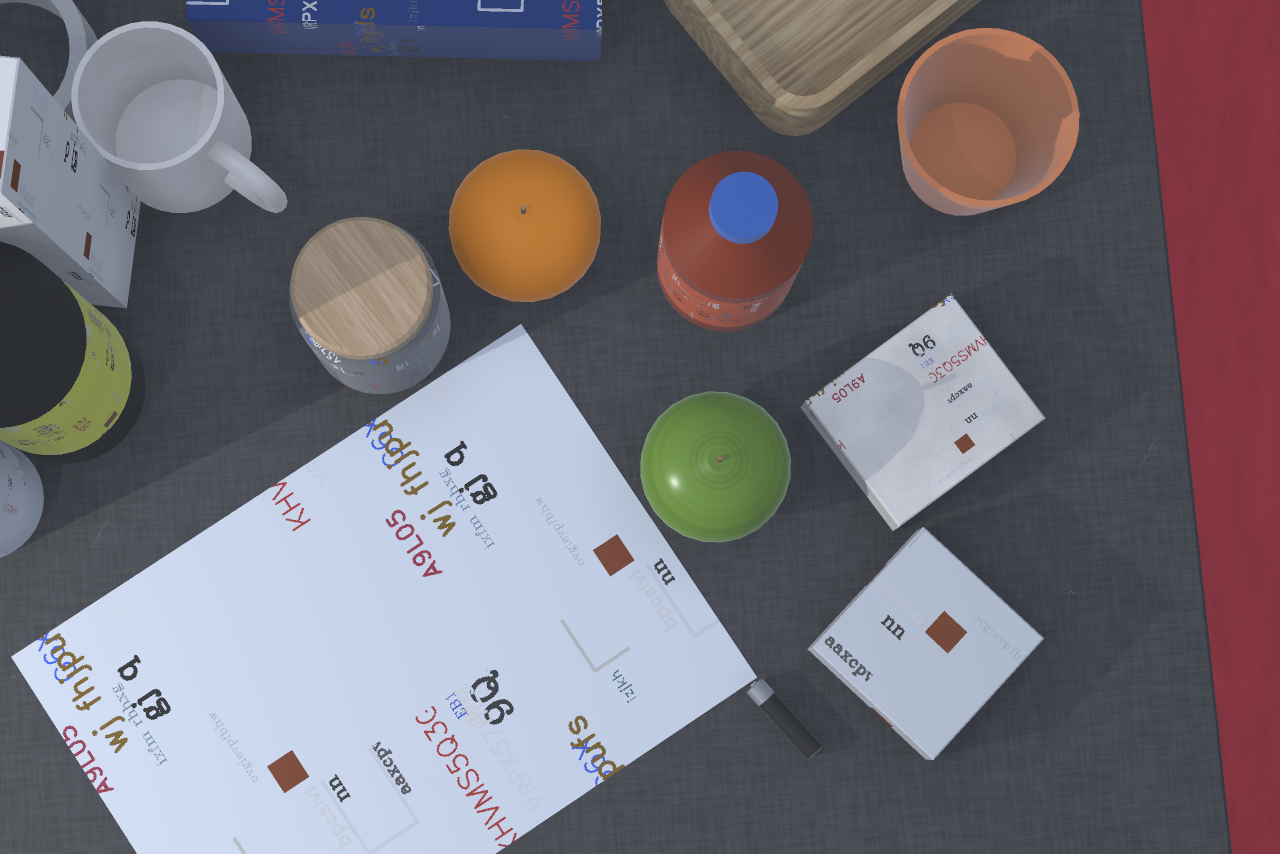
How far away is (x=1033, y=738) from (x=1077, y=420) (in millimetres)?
159

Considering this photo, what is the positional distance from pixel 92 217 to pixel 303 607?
8.66 inches

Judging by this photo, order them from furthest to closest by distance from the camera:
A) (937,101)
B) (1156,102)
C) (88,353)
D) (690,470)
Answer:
(1156,102)
(937,101)
(690,470)
(88,353)

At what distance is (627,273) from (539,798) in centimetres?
26.2

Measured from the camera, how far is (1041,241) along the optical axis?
1263 mm

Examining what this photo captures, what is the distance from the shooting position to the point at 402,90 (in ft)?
4.15

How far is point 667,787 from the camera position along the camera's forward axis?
48.30 inches

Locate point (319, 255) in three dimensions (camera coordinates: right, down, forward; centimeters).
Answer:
(-14.4, -7.7, 113.2)

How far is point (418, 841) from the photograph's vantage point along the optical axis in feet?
4.00

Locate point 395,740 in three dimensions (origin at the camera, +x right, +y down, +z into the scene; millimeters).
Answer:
(-119, 153, 1226)

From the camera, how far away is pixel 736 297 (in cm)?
115.4

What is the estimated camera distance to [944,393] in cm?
122.5

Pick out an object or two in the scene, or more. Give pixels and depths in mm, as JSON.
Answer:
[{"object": "box", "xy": [922, 412], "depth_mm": 1224}]

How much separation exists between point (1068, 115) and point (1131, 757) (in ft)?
1.03

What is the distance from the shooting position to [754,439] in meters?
1.19

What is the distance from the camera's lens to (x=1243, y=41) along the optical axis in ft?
5.59

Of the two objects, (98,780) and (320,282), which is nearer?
(320,282)

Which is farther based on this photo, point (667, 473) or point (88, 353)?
point (667, 473)
